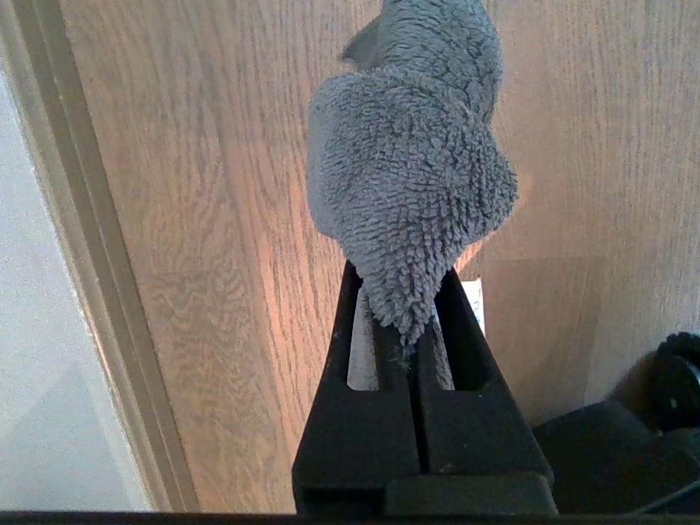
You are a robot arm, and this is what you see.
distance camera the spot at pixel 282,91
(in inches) 16.7in
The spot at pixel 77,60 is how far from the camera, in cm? 41.3cm
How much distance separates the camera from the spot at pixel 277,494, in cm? 61.9cm
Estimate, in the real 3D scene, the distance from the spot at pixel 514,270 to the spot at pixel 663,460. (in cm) 21.2cm
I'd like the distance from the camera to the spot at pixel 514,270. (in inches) 19.5in
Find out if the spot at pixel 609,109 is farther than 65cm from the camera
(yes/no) no
